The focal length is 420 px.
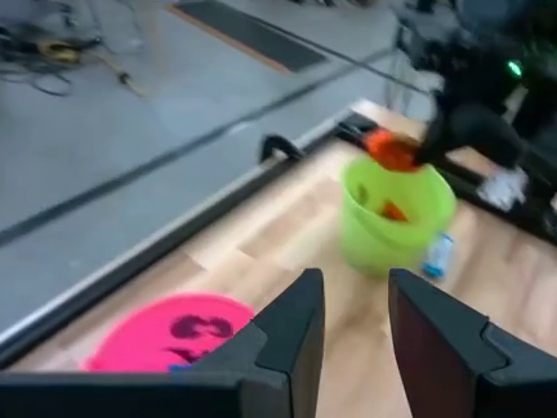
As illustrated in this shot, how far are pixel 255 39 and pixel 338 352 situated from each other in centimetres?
330.4

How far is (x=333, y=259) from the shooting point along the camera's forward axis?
57.4 cm

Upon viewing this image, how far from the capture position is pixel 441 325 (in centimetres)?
7.0

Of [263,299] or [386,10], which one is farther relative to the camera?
[386,10]

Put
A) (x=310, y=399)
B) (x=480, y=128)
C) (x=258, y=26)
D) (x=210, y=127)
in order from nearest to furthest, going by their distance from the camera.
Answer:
(x=310, y=399)
(x=480, y=128)
(x=210, y=127)
(x=258, y=26)

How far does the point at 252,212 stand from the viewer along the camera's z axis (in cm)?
63.2

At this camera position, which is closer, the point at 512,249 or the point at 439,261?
the point at 439,261

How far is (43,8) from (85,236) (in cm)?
221.9

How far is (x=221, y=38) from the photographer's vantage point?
10.959 feet

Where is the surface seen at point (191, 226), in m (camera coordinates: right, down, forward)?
(-0.117, 0.024, 0.584)

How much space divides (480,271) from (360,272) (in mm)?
181

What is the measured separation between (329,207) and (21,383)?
2.052 ft

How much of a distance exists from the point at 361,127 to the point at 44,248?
1.383m

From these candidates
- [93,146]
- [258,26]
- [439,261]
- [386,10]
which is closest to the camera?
[439,261]

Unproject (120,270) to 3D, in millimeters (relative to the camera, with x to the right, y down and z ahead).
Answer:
(-188, 74, 520)

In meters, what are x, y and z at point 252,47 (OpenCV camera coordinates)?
(-0.195, -1.244, 3.252)

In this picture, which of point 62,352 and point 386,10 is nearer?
point 62,352

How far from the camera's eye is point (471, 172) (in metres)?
0.735

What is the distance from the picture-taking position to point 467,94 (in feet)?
1.208

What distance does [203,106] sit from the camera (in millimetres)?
2541

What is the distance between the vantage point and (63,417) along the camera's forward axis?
38 mm

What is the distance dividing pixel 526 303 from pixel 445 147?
0.286 m

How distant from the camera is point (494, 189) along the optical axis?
0.687 m
